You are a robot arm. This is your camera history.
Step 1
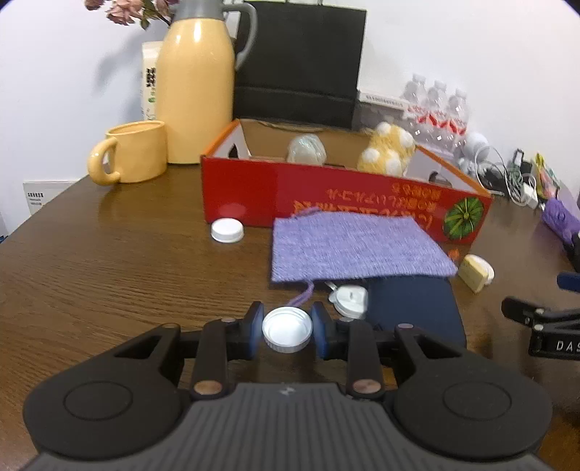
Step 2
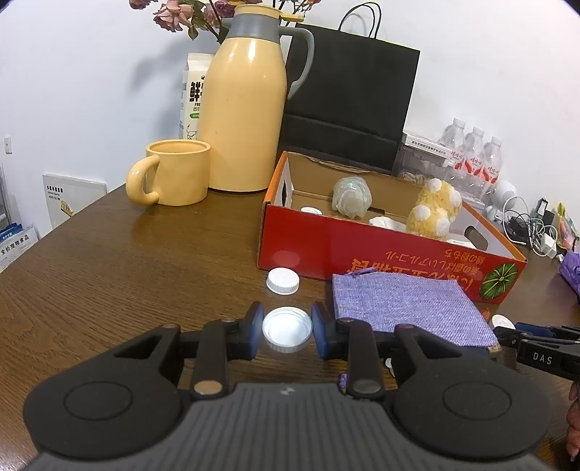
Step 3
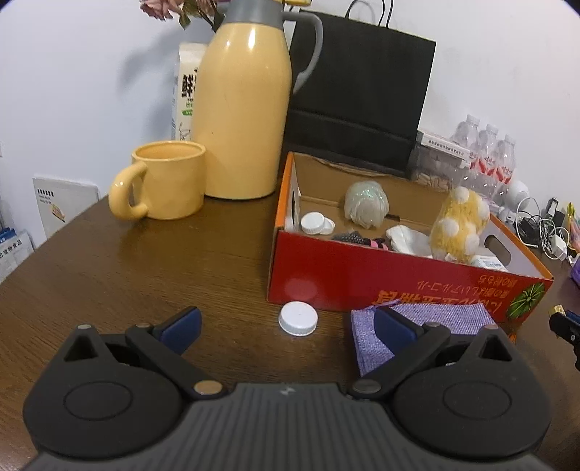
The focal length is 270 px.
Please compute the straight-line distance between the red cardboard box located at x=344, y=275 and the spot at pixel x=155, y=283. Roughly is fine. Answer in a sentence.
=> Going straight from the red cardboard box located at x=344, y=275 to the spot at pixel x=155, y=283 covers 6 inches.
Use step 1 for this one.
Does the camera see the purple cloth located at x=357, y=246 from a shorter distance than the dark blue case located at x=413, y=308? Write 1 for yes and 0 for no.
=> 0
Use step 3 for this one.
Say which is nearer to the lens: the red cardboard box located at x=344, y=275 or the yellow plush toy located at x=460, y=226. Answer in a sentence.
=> Between the red cardboard box located at x=344, y=275 and the yellow plush toy located at x=460, y=226, the one more in the foreground is the red cardboard box.
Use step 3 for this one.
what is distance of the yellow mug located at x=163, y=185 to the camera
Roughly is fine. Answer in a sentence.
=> From where the picture was taken, the yellow mug located at x=163, y=185 is about 11 inches away.
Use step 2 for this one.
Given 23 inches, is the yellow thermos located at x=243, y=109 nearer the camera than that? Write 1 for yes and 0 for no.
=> 1
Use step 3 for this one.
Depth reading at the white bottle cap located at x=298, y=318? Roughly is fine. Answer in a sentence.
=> The camera sees the white bottle cap located at x=298, y=318 at a depth of 8 inches.
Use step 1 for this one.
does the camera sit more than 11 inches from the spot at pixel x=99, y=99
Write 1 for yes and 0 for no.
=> 1
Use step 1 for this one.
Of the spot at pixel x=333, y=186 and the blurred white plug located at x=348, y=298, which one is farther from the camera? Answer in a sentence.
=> In terms of distance to the camera, between the blurred white plug located at x=348, y=298 and the spot at pixel x=333, y=186 the larger belongs to the spot at pixel x=333, y=186.
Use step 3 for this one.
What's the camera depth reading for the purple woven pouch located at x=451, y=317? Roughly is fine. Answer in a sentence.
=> The range from the camera to the purple woven pouch located at x=451, y=317 is 7 inches.
